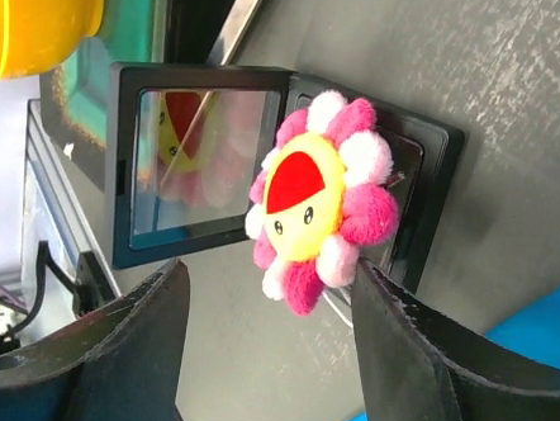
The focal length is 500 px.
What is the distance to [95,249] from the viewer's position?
1.391 ft

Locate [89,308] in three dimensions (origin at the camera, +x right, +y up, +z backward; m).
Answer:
(-0.161, -0.083, -0.421)

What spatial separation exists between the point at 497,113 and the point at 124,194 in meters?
0.117

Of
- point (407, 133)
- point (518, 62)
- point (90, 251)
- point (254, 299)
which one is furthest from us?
point (90, 251)

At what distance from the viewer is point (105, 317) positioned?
0.097 meters

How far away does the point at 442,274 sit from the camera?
152 millimetres

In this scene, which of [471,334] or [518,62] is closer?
[471,334]

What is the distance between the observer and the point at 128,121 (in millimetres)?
156

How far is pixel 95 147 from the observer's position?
1.048ft

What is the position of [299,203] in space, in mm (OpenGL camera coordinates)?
(6, 2, -150)

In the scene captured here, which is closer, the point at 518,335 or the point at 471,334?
the point at 471,334

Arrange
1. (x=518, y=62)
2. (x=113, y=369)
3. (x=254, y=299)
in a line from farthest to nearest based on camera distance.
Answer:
(x=254, y=299), (x=518, y=62), (x=113, y=369)

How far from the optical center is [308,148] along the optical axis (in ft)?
0.489

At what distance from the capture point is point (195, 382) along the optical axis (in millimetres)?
304

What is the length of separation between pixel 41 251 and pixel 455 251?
1.135ft

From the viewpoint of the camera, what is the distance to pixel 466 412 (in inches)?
2.40

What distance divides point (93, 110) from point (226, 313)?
0.168m

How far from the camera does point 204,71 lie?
16.6cm

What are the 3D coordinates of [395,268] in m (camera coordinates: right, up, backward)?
(0.036, -0.018, -0.155)

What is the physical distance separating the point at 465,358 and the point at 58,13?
280 millimetres

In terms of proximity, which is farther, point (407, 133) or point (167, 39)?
point (167, 39)

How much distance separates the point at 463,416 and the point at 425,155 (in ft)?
0.300

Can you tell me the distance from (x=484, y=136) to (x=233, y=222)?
4.08 inches
